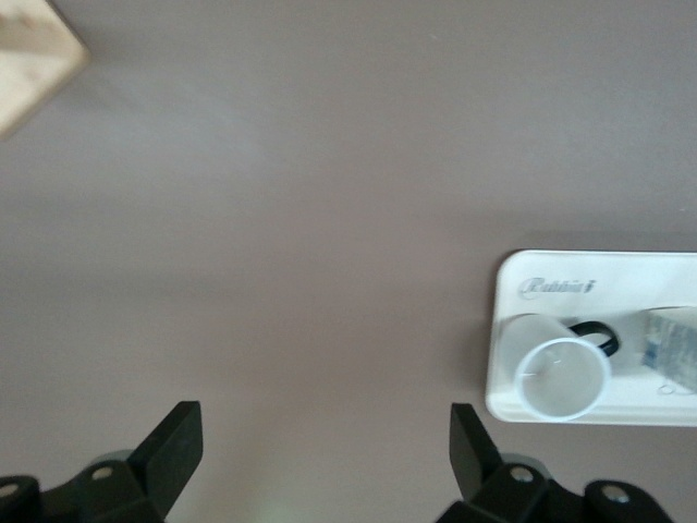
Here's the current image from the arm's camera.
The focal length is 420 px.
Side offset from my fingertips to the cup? Right by 0.262 m.
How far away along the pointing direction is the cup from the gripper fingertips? 0.342 m.
